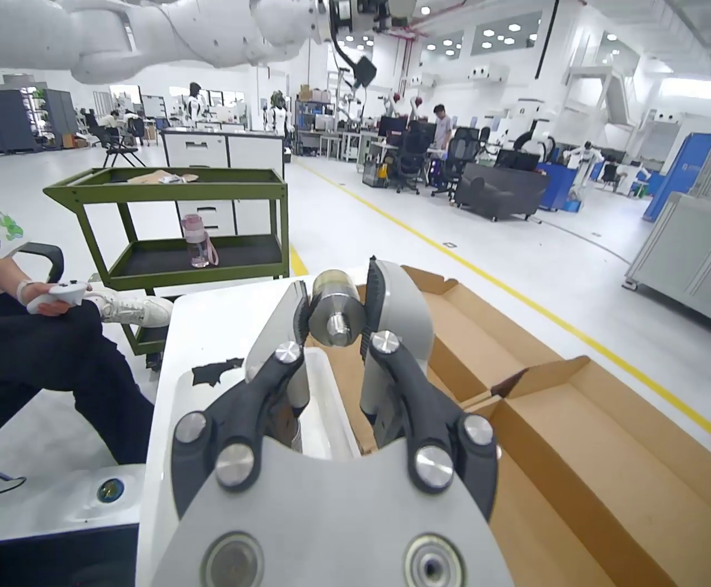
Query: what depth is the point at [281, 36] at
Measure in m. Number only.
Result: 0.44
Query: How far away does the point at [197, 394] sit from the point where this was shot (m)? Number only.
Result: 0.36
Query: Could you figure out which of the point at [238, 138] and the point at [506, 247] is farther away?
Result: point at [506, 247]
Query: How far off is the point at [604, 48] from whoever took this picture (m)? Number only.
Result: 4.30
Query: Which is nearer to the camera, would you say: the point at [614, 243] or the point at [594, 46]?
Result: point at [614, 243]
